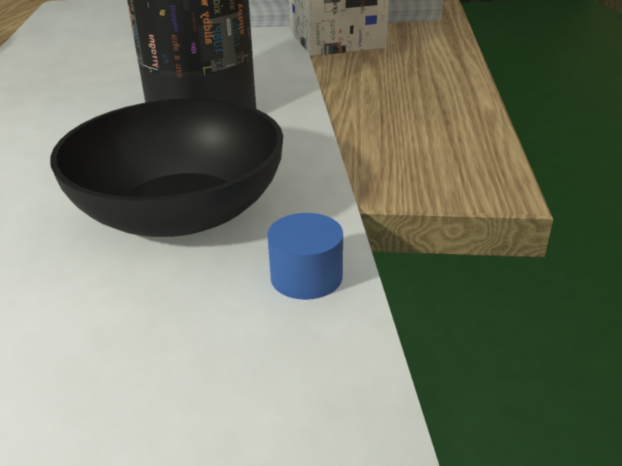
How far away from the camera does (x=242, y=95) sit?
1.376 ft

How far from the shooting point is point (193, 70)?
0.393m

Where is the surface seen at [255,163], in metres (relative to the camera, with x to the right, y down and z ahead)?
(-0.031, -0.038, 0.349)

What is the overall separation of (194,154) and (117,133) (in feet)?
0.146

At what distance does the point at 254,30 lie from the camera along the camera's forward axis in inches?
23.99

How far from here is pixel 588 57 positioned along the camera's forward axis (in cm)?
297.8

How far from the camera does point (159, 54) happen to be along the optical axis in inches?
15.37

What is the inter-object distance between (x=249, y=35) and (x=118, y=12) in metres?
0.326

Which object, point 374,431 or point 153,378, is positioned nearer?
point 374,431

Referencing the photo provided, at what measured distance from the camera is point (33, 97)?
18.81 inches

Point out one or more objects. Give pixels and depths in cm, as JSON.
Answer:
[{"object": "cylinder", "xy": [305, 255], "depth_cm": 26.3}]

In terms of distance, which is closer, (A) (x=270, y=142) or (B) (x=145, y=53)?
(A) (x=270, y=142)

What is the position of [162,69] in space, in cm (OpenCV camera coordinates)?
(-9.2, -10.2, 39.5)

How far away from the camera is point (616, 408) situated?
1.260 meters

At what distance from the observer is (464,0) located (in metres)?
3.816

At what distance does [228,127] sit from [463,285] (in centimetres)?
131.2

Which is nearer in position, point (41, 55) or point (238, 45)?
point (238, 45)

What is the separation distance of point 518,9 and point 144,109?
3764 mm
